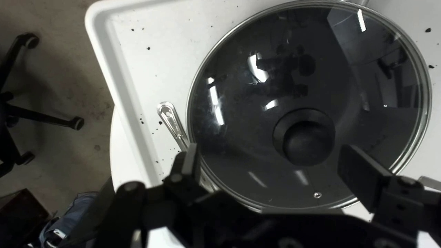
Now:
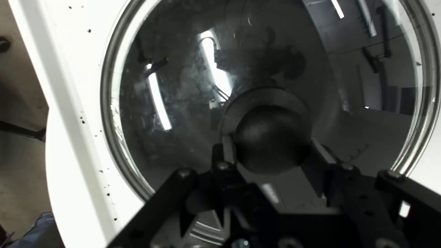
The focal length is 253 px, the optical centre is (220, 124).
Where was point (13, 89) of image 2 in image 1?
[44, 82]
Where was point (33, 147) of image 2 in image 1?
[65, 134]
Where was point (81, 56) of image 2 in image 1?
[141, 69]
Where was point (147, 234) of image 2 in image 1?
on the gripper
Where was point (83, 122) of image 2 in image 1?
[142, 122]
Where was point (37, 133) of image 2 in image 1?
[69, 122]
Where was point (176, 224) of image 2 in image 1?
on the gripper
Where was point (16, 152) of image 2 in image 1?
[50, 140]
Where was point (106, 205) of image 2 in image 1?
hidden
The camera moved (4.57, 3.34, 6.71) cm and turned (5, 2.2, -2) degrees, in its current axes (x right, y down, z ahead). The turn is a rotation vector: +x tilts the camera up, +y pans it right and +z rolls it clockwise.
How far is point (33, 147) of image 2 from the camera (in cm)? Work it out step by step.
Same point in image 1: (65, 134)
Lens distortion: small
Without the rotation = (65, 134) rotated by (-5, -2.2, 2) degrees = (50, 151)
Shift in x = 50 - 33 = 17 px
Pixels from centre = 50 - 220 = -170 px
Depth = (focal length * move right - pixels from centre * move ahead) / shift = (253 * 4.57 - (-170) * 6.71) / 17 = (1156.21 - (-1140.7)) / 17 = 2296.91 / 17 = 135.1 cm
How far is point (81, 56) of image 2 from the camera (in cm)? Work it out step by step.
Same point in image 1: (141, 69)
Lens distortion: small
Without the rotation = (141, 69) rotated by (-5, -2.2, 2) degrees = (133, 88)
Shift in x = 133 - 81 = 52 px
Pixels from centre = 133 - 220 = -87 px
Depth = (focal length * move right - pixels from centre * move ahead) / shift = (253 * 4.57 - (-87) * 6.71) / 52 = (1156.21 - (-583.77)) / 52 = 1739.98 / 52 = 33.5 cm
